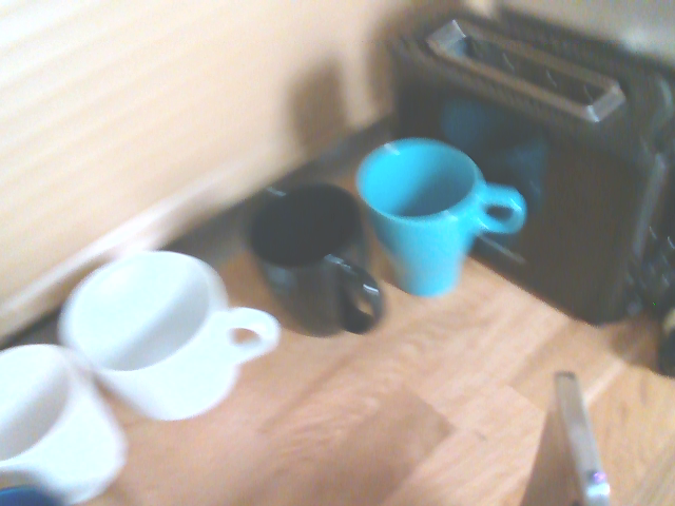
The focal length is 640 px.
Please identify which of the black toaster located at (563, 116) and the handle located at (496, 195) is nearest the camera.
the black toaster

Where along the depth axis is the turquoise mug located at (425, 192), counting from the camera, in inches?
18.9 inches

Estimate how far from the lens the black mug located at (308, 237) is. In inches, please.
19.0 inches

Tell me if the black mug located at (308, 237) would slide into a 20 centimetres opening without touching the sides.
yes

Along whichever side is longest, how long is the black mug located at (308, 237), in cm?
10.8 centimetres

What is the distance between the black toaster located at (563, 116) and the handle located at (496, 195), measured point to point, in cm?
7.5 centimetres

